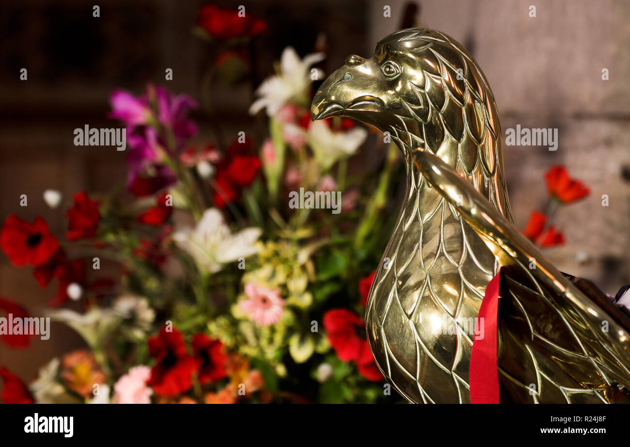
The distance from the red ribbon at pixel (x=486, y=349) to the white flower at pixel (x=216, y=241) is fifty-three centimetres.
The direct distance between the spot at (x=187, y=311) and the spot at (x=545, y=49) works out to sixty-nine centimetres.
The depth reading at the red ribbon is sixty-six centimetres.
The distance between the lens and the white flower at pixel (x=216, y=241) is one hundred nine centimetres.
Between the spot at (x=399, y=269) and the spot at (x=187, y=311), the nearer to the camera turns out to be the spot at (x=399, y=269).
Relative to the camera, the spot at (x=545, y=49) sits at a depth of one hundred twenty centimetres.
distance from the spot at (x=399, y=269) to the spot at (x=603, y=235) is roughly fifty-eight centimetres
